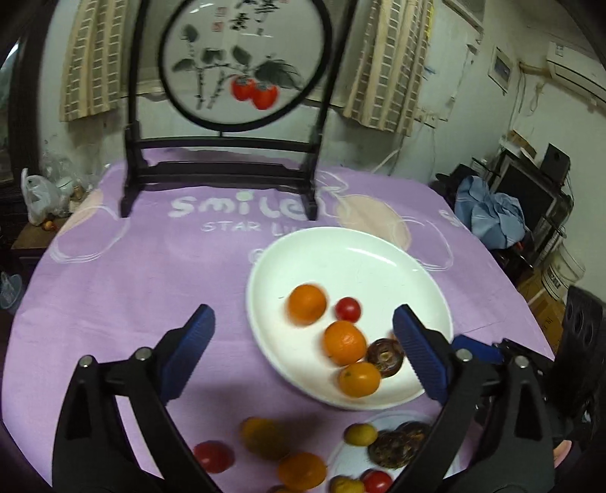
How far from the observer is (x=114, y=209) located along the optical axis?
307 mm

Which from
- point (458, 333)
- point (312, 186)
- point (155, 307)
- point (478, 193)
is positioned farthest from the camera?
point (478, 193)

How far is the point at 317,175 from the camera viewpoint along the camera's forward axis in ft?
1.72

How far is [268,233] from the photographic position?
336 mm

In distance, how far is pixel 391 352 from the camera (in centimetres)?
20.3

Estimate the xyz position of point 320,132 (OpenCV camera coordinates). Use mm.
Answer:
(31, -188, 373)

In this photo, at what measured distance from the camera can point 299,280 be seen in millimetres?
286

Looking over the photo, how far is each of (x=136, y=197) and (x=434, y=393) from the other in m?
0.47

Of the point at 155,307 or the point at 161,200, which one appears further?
the point at 161,200

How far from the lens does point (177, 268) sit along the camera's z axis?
25.8cm

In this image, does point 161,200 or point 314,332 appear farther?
point 161,200

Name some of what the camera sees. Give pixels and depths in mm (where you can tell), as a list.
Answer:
- red cherry tomato (348, 309): 238 mm
- monitor (530, 197)
- white plate (378, 258): 337 mm
- dark brown fruit (386, 357): 199 mm
- black-framed round screen (242, 64): 268 mm

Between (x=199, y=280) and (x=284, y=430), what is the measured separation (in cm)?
19.0

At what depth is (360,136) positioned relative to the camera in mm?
1015

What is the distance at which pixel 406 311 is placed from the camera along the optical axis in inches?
3.90

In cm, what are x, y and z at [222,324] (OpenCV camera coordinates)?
(-8.4, 8.7, 22.3)

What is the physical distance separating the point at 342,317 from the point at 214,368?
0.464ft

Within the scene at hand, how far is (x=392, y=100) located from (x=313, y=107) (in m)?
0.34
